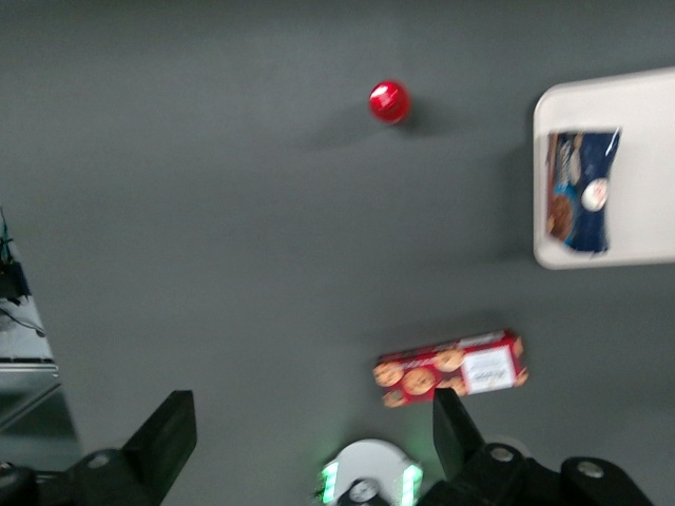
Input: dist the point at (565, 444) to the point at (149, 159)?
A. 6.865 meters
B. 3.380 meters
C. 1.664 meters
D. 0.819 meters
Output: D
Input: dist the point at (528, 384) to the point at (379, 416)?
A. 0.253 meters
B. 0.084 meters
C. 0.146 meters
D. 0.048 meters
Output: A
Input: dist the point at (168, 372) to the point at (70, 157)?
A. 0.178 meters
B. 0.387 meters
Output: B
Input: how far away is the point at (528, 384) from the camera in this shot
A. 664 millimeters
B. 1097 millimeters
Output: A
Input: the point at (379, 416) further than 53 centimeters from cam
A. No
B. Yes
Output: B
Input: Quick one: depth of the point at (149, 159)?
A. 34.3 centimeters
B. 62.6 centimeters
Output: B
